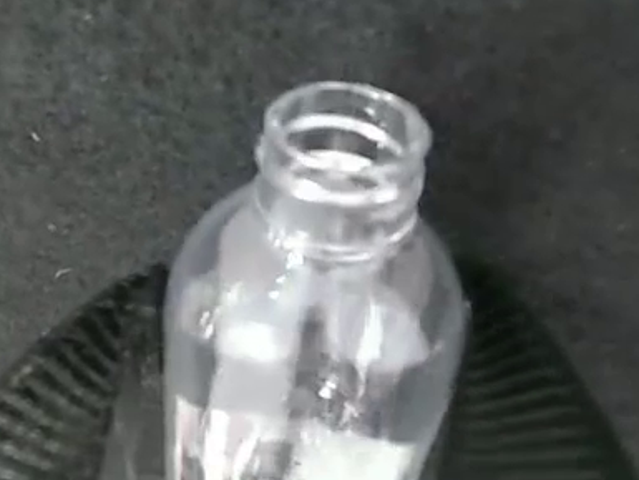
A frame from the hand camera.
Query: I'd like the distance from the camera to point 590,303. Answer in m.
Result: 0.12
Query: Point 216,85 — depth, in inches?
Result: 4
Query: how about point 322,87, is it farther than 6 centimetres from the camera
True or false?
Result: True.
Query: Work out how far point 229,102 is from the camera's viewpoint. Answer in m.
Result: 0.11
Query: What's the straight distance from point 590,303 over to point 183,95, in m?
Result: 0.07
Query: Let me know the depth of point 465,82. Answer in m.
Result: 0.10
